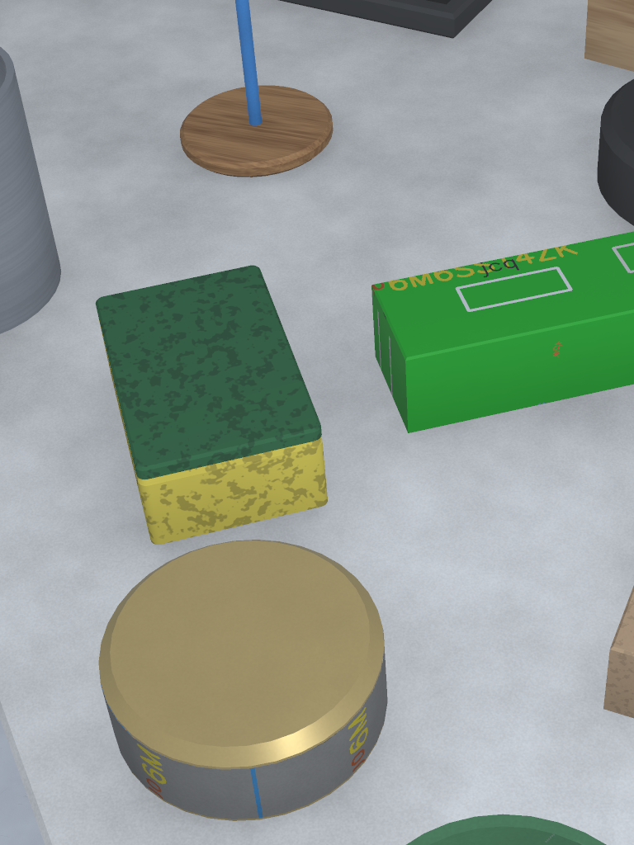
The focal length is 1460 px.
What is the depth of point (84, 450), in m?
0.546
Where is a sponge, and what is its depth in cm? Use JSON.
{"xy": [211, 404], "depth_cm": 50.1}
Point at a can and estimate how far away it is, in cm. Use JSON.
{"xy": [245, 679], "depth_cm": 41.9}
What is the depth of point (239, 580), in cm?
44.7
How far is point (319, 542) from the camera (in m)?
0.504
